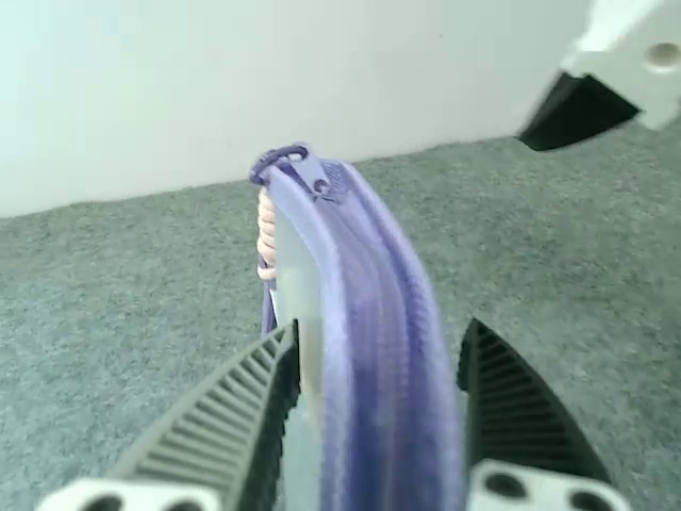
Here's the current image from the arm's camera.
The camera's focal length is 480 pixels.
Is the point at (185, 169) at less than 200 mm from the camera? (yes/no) no
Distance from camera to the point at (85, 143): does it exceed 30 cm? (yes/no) yes
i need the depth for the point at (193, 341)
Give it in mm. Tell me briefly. The estimated depth of the point at (193, 341) from the camera is 358 mm.
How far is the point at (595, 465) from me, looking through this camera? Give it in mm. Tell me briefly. Seen from the camera, the point at (595, 465) lies at a depth of 80 mm.
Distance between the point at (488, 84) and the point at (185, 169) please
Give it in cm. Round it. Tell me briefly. The point at (185, 169) lies at a distance from the point at (488, 84) of about 36 cm.
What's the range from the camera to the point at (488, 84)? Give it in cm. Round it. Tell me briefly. The range from the camera to the point at (488, 84) is 56 cm.
